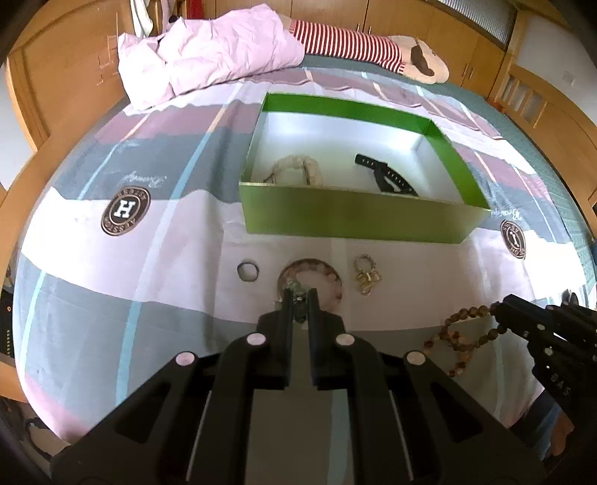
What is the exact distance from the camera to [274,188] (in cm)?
18.1

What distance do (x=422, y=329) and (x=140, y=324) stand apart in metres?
0.273

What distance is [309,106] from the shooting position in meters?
0.306

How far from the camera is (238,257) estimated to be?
220mm

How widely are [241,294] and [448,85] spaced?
144.7 cm

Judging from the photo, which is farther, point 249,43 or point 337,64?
point 337,64

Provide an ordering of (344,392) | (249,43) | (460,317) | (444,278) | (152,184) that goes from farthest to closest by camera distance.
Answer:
1. (249,43)
2. (152,184)
3. (444,278)
4. (460,317)
5. (344,392)

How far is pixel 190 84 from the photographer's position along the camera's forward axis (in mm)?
419

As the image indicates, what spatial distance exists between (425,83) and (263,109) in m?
0.913

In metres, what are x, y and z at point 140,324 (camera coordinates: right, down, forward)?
(-0.148, 0.082, 0.167)

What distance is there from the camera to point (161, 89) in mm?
377

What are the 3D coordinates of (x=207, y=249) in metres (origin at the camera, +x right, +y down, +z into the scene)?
(-0.088, 0.013, 0.213)

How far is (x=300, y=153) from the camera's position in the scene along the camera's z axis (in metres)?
0.317

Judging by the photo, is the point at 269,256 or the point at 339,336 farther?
the point at 269,256

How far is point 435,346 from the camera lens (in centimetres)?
18.0

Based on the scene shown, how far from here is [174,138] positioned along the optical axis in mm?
328

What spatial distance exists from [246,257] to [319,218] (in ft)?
0.266

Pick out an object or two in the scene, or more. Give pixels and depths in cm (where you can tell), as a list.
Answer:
- dark ring (247, 271)
- green box (355, 218): 21.4 cm
- black watch (386, 175): 29.7 cm
- pink bead bracelet (328, 274)
- brown bead necklace (459, 336)
- pale bracelet (296, 163)
